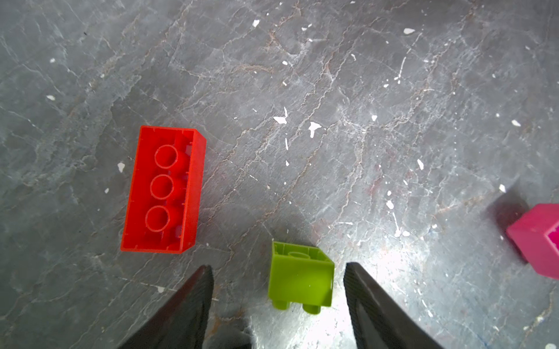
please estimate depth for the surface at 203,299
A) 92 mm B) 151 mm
A

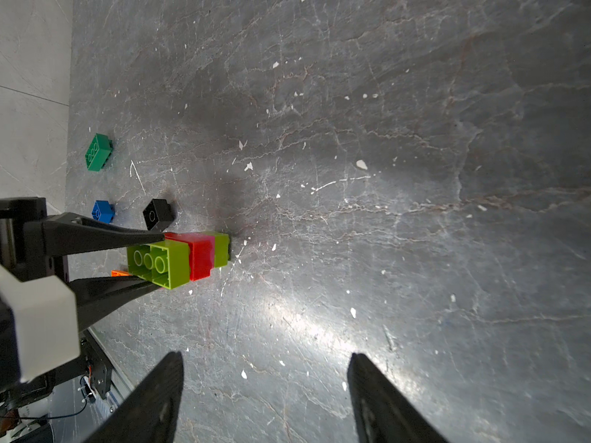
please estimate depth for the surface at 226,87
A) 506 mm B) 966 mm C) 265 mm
C

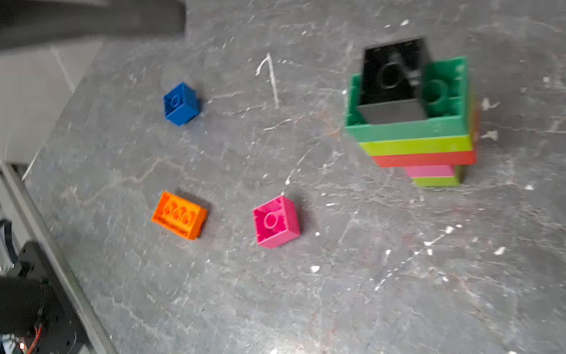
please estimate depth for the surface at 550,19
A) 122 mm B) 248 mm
B

